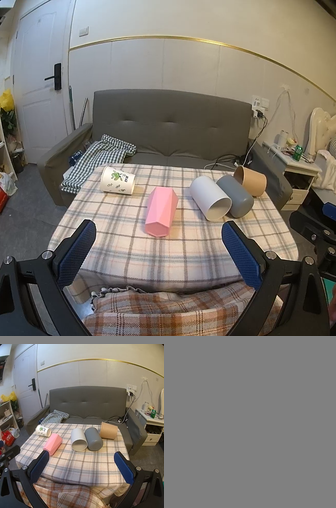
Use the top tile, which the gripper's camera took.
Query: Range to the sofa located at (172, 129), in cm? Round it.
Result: 106
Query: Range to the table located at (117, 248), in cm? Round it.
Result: 27
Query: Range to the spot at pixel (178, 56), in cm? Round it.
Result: 93
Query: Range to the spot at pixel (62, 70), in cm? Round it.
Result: 96
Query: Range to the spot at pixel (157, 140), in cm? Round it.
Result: 109
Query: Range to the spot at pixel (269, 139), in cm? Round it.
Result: 118
